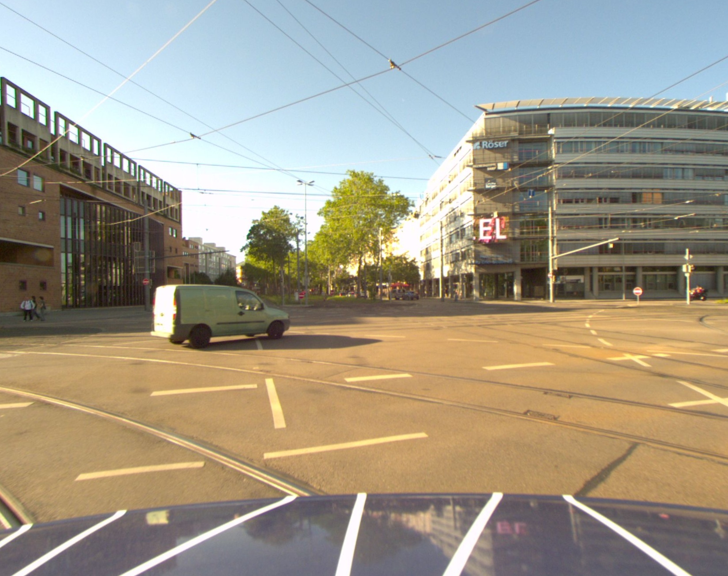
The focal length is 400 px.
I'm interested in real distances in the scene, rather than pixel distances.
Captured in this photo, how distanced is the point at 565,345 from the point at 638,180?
52.1 m

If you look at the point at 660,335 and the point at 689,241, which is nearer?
the point at 660,335

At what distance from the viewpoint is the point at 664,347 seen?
1087cm

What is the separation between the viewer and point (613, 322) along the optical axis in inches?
724

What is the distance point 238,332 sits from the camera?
12.0m

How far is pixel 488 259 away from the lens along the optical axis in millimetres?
53618

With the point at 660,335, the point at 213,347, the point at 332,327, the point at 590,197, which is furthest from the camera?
the point at 590,197

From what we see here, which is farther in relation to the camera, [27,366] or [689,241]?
[689,241]

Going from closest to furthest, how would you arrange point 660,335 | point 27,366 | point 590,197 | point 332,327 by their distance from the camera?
point 27,366, point 660,335, point 332,327, point 590,197

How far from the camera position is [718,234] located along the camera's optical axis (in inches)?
2087

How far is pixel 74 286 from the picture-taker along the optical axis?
41.5 m

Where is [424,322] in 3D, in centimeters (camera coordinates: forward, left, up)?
(2040, -307, -176)

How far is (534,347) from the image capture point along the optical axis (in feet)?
36.6

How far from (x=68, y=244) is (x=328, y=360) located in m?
43.8

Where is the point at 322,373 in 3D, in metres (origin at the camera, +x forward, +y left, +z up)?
(8.12, 0.83, -1.74)

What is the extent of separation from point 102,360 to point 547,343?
40.2 ft

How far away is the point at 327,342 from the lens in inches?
508

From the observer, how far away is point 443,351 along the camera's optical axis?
1057 centimetres

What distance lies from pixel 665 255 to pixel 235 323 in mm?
58610

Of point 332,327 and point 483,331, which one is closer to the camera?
point 483,331

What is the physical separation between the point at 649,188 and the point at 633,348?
173 ft

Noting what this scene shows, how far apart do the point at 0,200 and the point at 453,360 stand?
134 ft

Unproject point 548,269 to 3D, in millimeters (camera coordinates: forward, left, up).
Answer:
(53519, -24541, 2441)
